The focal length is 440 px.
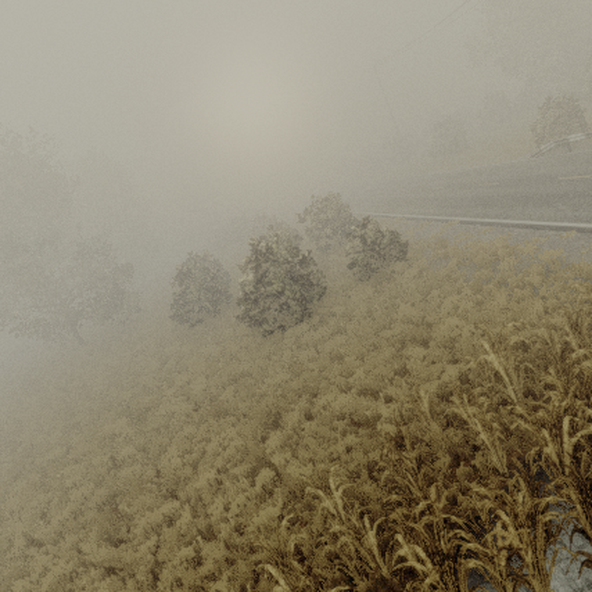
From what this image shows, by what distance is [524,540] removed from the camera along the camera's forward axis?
4.86 metres

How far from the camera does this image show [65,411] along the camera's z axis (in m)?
20.2

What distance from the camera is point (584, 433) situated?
5.84m

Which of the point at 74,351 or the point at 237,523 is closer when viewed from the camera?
the point at 237,523

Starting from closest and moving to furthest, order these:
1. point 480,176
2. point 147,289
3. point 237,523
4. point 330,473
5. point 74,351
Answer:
point 330,473 < point 237,523 < point 480,176 < point 74,351 < point 147,289

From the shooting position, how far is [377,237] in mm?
18675

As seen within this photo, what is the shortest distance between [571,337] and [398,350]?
5.22 m

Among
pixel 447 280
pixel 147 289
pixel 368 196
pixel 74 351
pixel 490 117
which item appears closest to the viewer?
pixel 447 280

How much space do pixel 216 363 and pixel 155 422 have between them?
3.35 metres

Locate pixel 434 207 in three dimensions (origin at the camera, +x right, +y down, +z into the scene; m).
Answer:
(7.76, -5.01, 25.37)

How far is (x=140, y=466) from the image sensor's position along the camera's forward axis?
478 inches

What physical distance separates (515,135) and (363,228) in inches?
930

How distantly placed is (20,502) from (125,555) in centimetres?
718

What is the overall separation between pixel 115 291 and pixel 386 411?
29.5 meters

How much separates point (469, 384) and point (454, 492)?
9.75ft

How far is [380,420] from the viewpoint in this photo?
31.6 feet

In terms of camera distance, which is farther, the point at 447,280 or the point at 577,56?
the point at 577,56

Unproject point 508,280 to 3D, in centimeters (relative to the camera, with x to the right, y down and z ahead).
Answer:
(589, -43, 1266)

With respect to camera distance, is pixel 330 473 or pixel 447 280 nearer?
pixel 330 473
